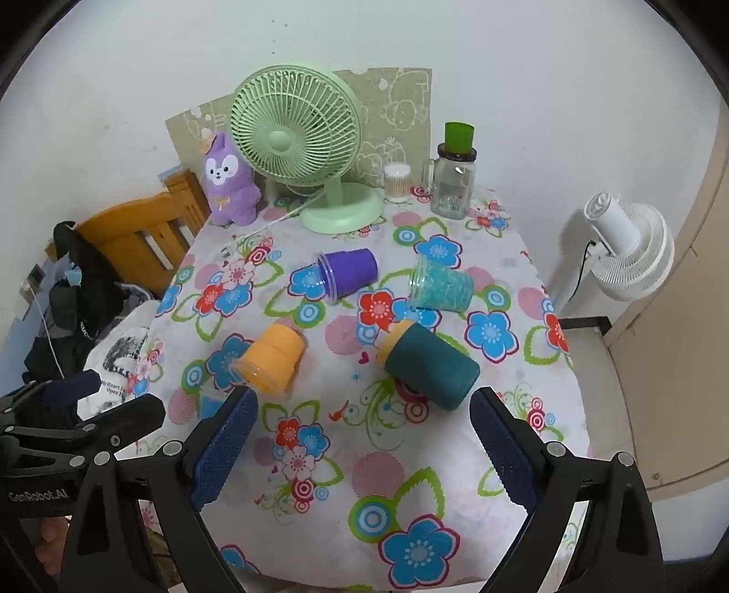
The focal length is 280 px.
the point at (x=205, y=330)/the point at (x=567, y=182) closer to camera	point at (x=205, y=330)
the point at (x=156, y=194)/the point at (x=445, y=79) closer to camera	point at (x=445, y=79)
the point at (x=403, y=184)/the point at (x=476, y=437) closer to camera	point at (x=476, y=437)
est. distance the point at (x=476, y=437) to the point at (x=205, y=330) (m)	0.428
